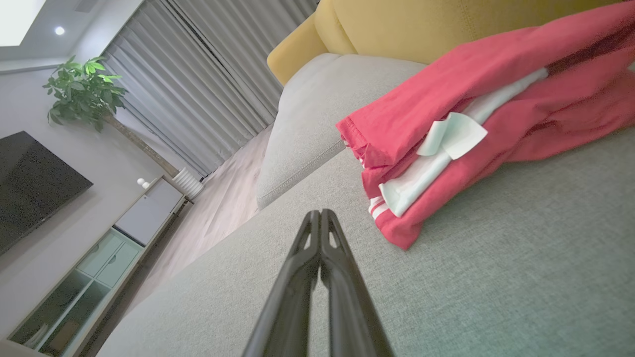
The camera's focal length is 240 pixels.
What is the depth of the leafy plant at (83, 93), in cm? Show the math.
Actual size ≈ 69.5 cm
Opposite edges: (79, 120), (90, 59)
Size in pixels = √((90 - 79)² + (120 - 59)²) = 62 px
Depth = focal length × actual size / size in pixels = 240 × 69.5 / 62 = 269.0 cm
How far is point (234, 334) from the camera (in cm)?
23.3
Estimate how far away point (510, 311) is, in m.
0.122
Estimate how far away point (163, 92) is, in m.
3.391
